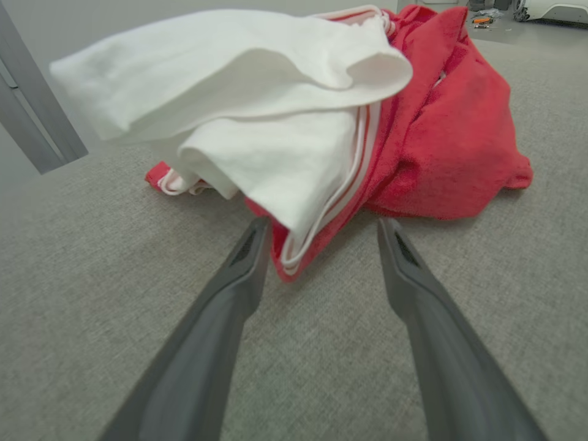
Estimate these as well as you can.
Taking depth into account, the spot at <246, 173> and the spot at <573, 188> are 20.1 centimeters apart.
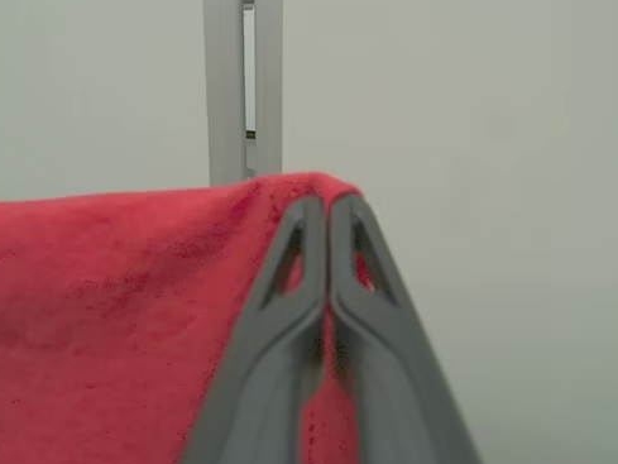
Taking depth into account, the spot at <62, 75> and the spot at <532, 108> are 50.3 centimeters apart.
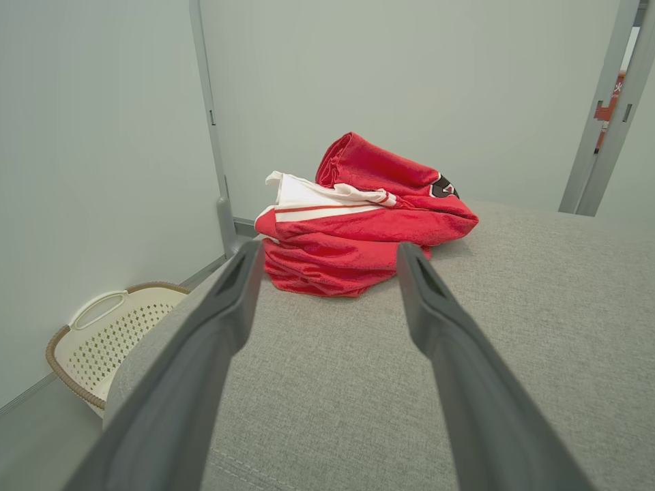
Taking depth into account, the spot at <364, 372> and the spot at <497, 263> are 20.5 centimeters apart.
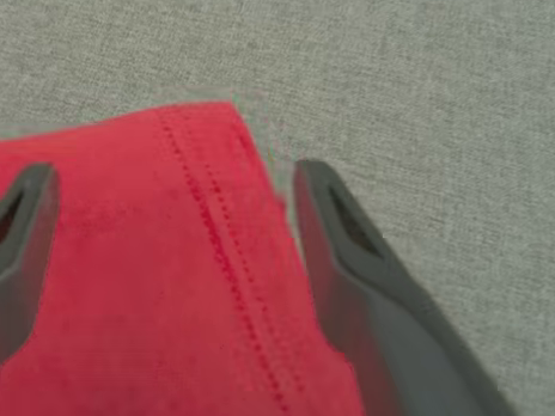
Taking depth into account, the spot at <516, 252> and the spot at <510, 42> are 7.3 centimeters apart.
